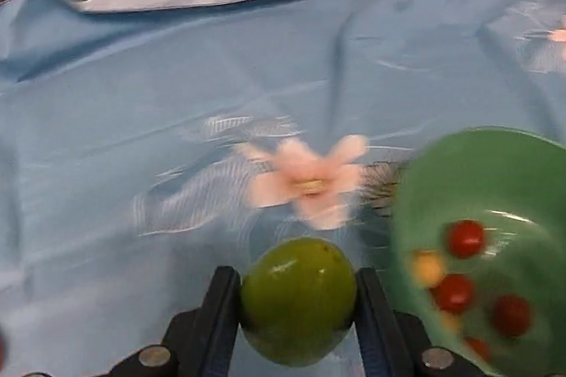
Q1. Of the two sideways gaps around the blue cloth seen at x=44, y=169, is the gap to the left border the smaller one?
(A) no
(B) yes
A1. (B) yes

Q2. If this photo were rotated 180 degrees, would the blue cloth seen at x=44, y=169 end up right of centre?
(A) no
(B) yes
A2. (B) yes

